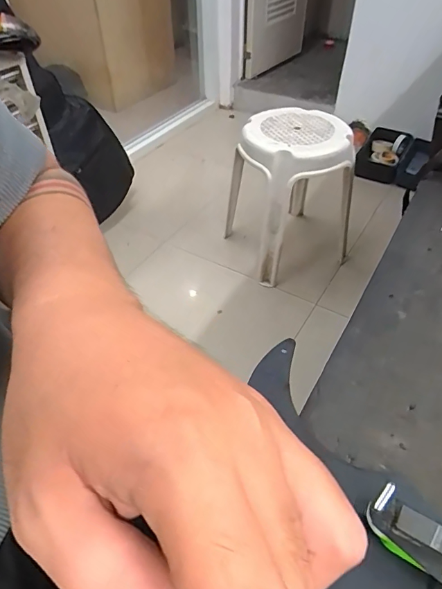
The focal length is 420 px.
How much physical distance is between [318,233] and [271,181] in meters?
0.50

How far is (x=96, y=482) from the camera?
0.12 meters

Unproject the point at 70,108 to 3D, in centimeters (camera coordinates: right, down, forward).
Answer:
(-48.6, -60.0, 136.4)

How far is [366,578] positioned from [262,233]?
1.29 m

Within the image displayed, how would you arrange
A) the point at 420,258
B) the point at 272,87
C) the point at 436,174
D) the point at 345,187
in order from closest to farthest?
1. the point at 420,258
2. the point at 436,174
3. the point at 345,187
4. the point at 272,87

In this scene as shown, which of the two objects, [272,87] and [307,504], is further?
[272,87]

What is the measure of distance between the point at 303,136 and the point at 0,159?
110.9cm

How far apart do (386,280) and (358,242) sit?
1.22 m

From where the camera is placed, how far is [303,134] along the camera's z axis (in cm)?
124.6

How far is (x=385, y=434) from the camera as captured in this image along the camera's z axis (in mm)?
238

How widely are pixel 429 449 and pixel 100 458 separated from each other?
0.19 metres

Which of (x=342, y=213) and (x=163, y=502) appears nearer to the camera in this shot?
(x=163, y=502)

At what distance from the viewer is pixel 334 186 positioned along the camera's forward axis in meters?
1.40

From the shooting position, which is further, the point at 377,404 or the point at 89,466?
the point at 377,404

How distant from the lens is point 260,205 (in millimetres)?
1374

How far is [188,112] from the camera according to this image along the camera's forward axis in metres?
2.37

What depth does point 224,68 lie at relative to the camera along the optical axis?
2206 millimetres

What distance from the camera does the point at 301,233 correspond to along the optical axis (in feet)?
5.74

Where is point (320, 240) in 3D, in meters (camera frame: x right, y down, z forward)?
(0.390, -0.211, 1.660)

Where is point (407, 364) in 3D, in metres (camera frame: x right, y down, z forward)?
(0.121, 0.045, 0.274)

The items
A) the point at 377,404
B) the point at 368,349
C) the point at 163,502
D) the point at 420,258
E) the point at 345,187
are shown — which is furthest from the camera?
the point at 345,187

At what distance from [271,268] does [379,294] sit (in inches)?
44.29

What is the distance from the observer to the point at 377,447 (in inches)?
9.21
